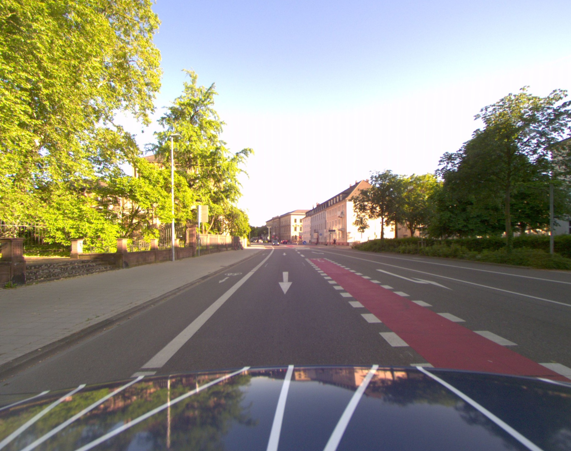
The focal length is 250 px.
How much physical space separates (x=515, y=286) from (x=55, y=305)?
13.5m

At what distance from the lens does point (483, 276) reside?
10241mm

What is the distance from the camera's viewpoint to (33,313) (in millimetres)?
5587

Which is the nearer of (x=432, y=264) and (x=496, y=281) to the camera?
(x=496, y=281)

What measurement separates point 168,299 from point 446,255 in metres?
20.0

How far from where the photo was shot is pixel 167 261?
16.8m

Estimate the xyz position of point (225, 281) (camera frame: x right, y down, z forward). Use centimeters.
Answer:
(-245, 229, 1006)

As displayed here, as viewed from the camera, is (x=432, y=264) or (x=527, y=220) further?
(x=527, y=220)

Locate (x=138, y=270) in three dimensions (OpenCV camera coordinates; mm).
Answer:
(-7438, 2304, 12722)

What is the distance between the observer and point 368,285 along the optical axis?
28.0 ft

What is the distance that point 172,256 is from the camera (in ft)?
55.7

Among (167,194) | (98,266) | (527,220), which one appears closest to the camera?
(98,266)

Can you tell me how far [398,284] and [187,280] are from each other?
810cm

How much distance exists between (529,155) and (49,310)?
2061cm

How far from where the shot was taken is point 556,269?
39.3 feet

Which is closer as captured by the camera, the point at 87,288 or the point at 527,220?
the point at 87,288

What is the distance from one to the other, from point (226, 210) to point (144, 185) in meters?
22.6

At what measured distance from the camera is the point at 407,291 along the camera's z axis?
747cm

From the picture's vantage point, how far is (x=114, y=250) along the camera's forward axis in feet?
49.6

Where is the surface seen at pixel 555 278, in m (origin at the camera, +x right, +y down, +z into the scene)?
(11.07, 2.19, 9.85)

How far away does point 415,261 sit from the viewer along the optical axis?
17.3 metres

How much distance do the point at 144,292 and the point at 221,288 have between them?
7.70 ft

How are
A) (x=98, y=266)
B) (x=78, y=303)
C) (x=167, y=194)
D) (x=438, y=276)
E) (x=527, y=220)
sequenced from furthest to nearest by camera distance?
1. (x=527, y=220)
2. (x=167, y=194)
3. (x=98, y=266)
4. (x=438, y=276)
5. (x=78, y=303)
